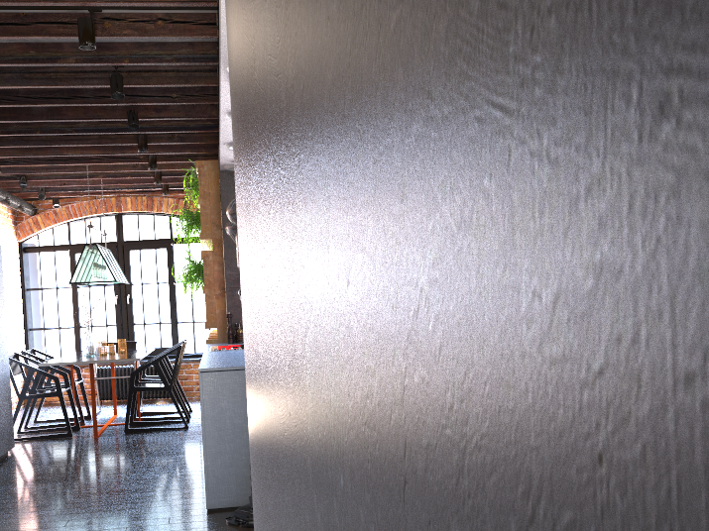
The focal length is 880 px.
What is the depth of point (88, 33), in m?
4.363
